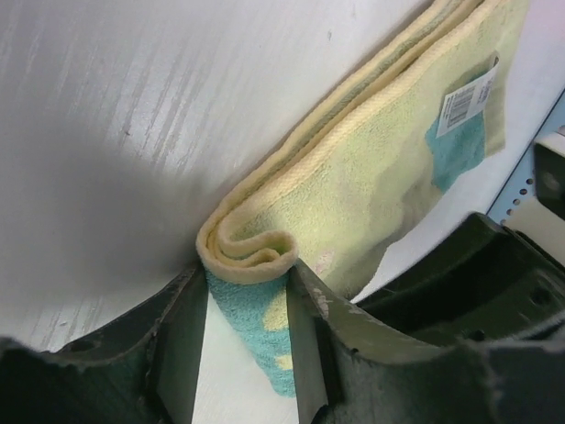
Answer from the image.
Sideways, where's the towel at x=362, y=169 compared to the fingertips? Round it.

right: 0.05 m

How far does the hand have to reach forward to get level with the towel at x=362, y=169? Round it.

0.05 m

